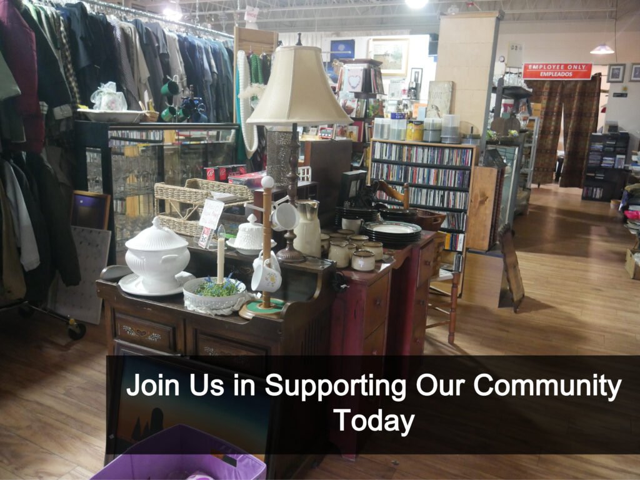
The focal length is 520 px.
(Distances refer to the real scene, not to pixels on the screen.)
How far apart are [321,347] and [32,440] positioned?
1.44 metres

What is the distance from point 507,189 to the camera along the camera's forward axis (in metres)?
5.92

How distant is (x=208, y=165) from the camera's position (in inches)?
181

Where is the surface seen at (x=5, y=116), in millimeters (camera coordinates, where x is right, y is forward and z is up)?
(-1855, 3088, 730)

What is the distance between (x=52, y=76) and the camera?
349 centimetres

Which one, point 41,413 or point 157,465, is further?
point 41,413

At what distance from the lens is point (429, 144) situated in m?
4.96

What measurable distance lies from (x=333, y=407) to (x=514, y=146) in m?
4.30

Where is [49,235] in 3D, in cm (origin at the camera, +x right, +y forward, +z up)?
(-176, 341, 3)

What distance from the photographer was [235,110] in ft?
16.2

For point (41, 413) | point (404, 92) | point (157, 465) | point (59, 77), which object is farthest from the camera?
point (404, 92)

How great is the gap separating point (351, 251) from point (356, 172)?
87 centimetres

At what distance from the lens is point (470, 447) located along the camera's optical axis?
255 cm

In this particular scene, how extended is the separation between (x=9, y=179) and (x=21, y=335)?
3.39 feet

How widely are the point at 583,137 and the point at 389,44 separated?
21.6 ft

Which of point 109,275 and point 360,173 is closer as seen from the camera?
point 109,275

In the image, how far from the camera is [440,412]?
2848mm

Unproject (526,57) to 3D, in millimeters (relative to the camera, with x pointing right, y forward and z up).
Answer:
(5259, 13336, 4663)

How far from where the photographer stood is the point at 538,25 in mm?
13328

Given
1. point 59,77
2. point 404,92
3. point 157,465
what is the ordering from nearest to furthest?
point 157,465, point 59,77, point 404,92

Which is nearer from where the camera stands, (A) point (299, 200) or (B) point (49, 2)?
(A) point (299, 200)

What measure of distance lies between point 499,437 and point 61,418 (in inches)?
86.0

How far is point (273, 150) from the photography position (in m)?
2.52
